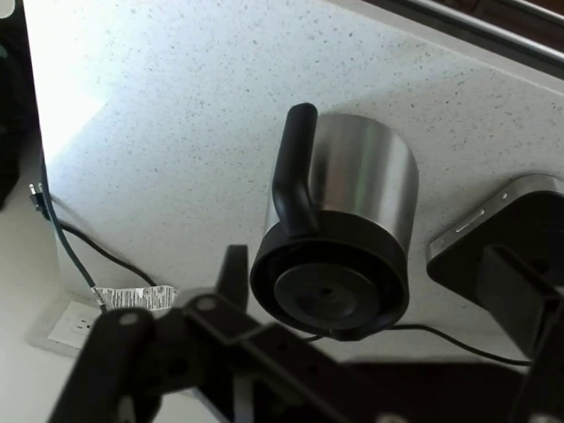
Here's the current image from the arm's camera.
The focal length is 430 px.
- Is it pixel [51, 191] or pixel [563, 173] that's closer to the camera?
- pixel [563, 173]
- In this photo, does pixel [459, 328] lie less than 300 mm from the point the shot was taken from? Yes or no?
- no
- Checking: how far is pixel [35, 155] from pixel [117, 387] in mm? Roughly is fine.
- 1006 mm
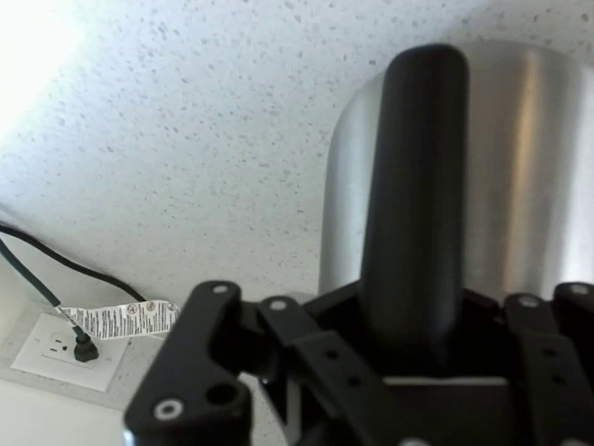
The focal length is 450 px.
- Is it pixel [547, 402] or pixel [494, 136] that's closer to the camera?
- pixel [547, 402]
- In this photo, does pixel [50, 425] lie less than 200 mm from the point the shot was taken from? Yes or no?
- no
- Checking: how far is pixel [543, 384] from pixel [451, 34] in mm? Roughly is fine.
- 194 mm
